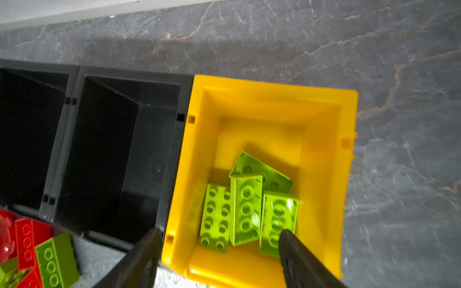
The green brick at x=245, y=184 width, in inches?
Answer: Around 1.1 inches
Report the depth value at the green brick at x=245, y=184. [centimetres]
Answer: Around 15.6 centimetres
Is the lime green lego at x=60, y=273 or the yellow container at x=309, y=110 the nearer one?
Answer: The yellow container
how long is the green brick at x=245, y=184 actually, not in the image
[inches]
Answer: Around 2.5 inches
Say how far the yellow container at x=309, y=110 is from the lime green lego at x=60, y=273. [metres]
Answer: Around 0.344 metres
